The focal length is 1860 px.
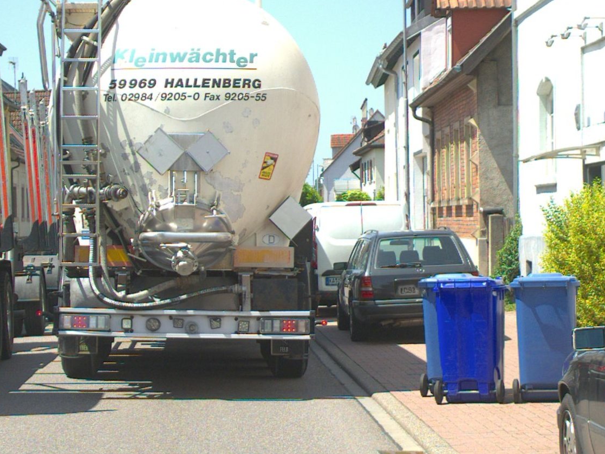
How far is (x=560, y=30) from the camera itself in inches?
1128

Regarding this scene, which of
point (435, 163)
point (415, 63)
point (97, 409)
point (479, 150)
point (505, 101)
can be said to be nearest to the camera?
point (97, 409)

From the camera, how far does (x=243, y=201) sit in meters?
16.4

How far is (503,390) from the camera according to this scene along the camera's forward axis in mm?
15626

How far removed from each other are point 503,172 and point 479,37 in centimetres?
565

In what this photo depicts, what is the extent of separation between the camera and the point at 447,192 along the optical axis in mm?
47057

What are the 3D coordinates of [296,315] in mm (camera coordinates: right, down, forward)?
(-55, 764, 16150)

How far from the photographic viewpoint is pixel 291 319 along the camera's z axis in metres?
16.3

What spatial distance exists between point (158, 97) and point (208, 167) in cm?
75

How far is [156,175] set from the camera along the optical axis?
53.4ft

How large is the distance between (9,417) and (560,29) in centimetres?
1575

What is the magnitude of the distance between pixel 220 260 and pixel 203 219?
49 centimetres

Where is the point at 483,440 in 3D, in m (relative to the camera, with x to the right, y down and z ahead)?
(1.28, 1.49, 13.10)

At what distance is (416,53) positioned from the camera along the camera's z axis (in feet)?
176

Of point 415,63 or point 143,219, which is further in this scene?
point 415,63

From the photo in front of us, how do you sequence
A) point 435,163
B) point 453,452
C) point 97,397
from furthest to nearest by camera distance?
point 435,163, point 97,397, point 453,452

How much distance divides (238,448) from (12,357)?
879 cm

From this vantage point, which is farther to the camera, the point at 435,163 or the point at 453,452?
the point at 435,163

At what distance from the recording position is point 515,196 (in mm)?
36506

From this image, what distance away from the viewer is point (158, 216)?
1630 centimetres

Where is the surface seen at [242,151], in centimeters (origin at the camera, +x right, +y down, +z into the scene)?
(-52, -65, 1615)

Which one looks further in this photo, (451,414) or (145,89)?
(145,89)

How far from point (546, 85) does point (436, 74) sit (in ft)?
64.2
